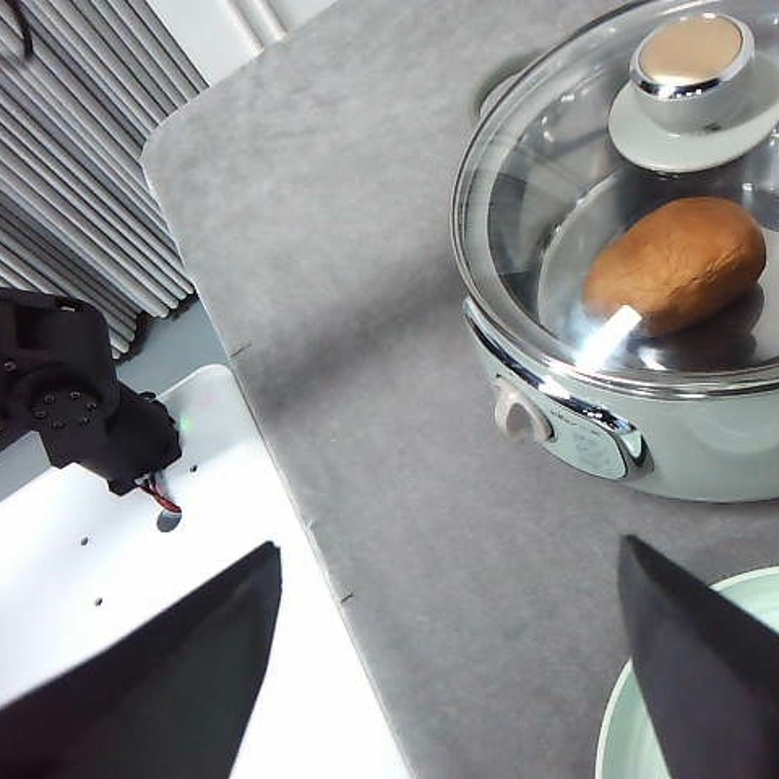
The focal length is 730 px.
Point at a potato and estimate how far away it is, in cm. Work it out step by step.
Location: (690, 255)
Opposite edges: (603, 315), (750, 217)
Size in pixels = √((750 - 603)² + (315 - 217)²) = 177 px
Physical size ≈ 8.3 cm
Distance = focal length · physical size / size in pixels = 730 · 8.3 / 177 = 34.2 cm
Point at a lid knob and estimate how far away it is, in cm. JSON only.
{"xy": [690, 65], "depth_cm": 27.9}
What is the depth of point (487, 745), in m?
0.374
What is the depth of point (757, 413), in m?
0.288
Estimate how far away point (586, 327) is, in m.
0.381
